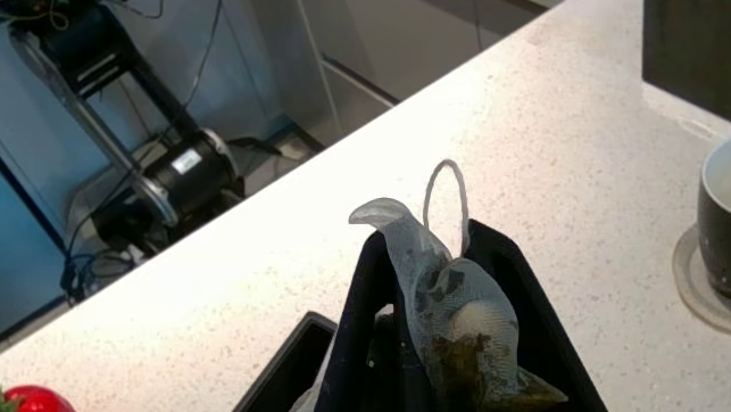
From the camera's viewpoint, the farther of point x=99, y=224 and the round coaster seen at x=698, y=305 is point x=99, y=224.
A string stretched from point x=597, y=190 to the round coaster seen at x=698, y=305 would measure 136 mm.
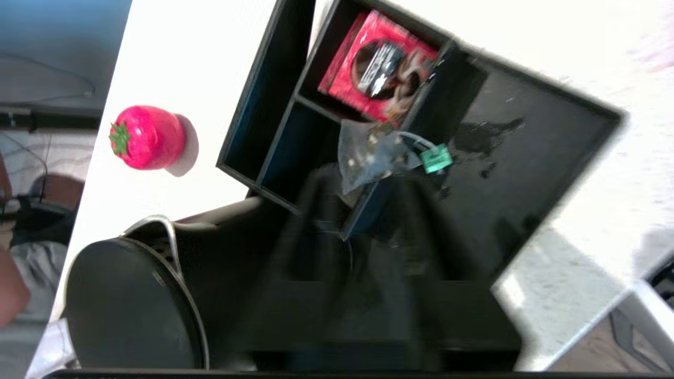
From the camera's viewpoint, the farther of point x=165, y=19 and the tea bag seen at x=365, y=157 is point x=165, y=19.
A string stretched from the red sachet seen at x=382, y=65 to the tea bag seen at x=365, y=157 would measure 83 mm.
